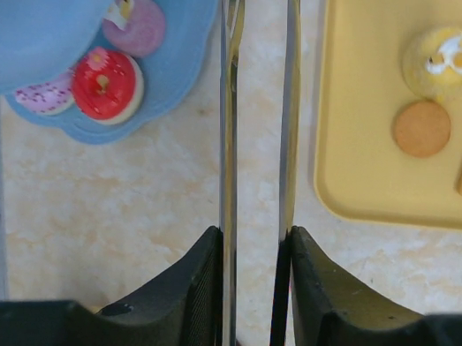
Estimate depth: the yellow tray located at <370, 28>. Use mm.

308

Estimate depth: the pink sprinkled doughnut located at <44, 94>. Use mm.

351

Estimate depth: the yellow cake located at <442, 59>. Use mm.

266

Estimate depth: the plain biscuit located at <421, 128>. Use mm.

297

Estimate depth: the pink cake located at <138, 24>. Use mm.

333

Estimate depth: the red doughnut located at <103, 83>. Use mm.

338

